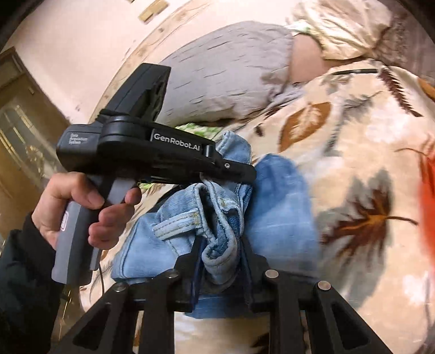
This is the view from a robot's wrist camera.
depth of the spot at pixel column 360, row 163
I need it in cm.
Around 17.2 centimetres.
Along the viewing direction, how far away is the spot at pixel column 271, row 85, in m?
About 0.415 metres from the camera.
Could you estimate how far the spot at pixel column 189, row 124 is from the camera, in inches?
About 22.7 inches from the camera.
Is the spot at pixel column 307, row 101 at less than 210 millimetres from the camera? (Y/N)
N
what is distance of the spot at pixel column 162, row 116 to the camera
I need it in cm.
Around 61.4 centimetres.
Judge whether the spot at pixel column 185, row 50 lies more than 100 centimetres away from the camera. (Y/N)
N
